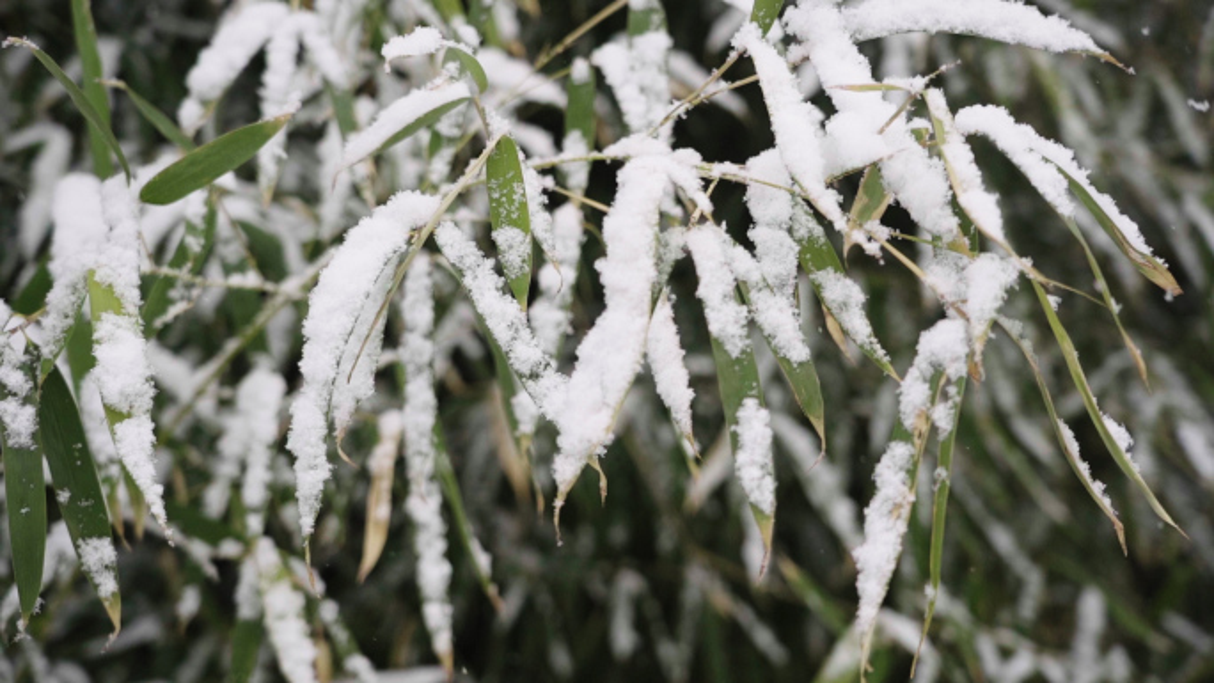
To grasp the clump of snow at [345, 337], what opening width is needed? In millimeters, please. Measured across, the clump of snow at [345, 337] comes to 23 millimeters.
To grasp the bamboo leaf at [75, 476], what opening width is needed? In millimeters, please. Measured across, the bamboo leaf at [75, 476] comes to 16 millimeters.
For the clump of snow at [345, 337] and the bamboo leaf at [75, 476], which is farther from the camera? Of the pair the clump of snow at [345, 337] and the bamboo leaf at [75, 476], the one farther out is the bamboo leaf.
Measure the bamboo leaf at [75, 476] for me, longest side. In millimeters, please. Measured along its longest side, the bamboo leaf at [75, 476] is about 96 millimeters.
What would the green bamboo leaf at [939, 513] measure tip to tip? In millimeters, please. The actual length of the green bamboo leaf at [939, 513] is close to 100 millimeters.
